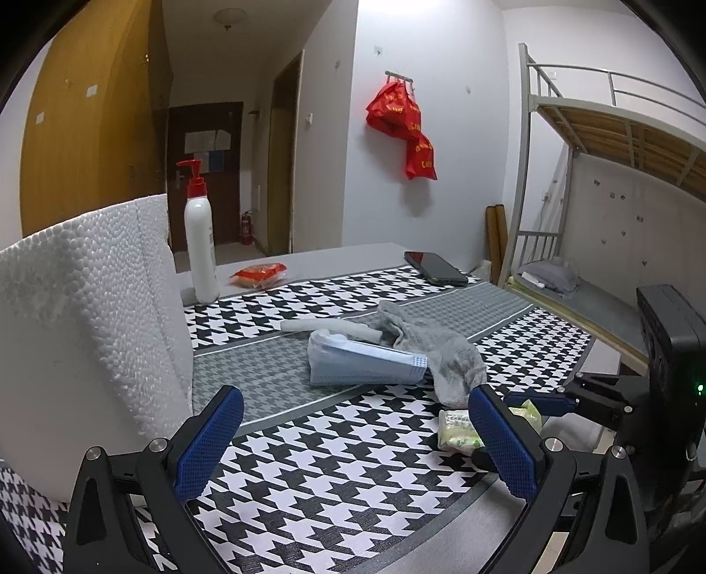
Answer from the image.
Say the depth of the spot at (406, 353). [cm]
21.1
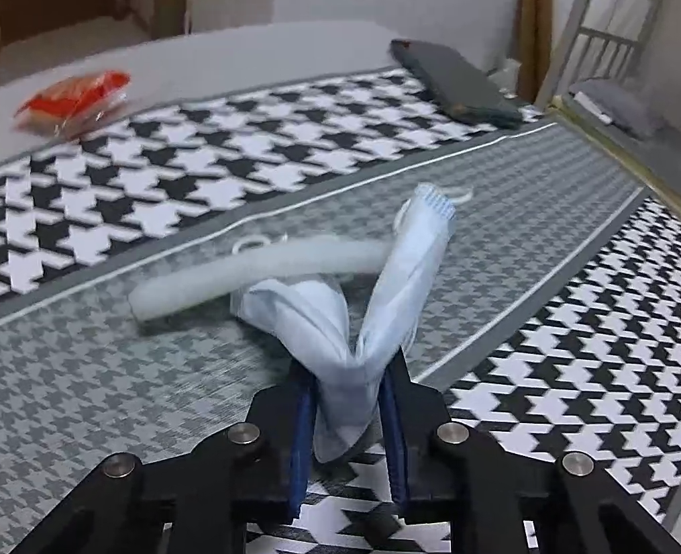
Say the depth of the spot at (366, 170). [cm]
23.4
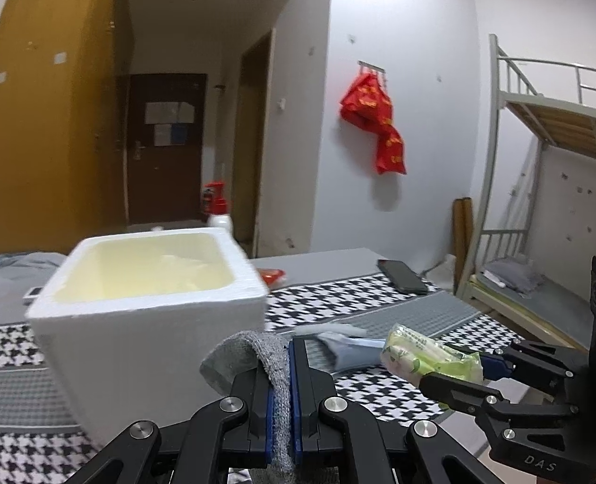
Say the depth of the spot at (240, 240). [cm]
305.8
